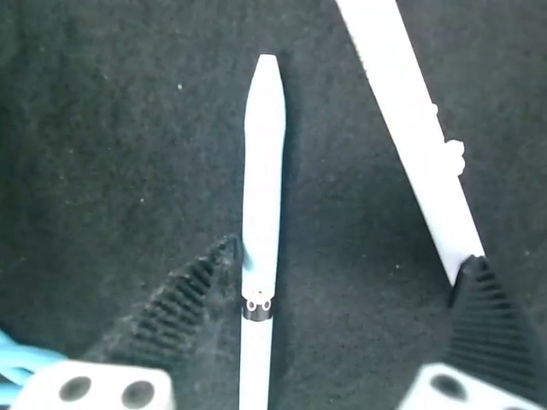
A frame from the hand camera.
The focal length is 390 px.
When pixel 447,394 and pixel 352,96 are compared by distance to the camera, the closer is pixel 447,394.
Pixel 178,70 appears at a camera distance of eleven centimetres.
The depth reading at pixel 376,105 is eleven centimetres.
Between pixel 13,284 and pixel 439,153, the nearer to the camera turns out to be pixel 439,153.
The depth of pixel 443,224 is twelve centimetres.
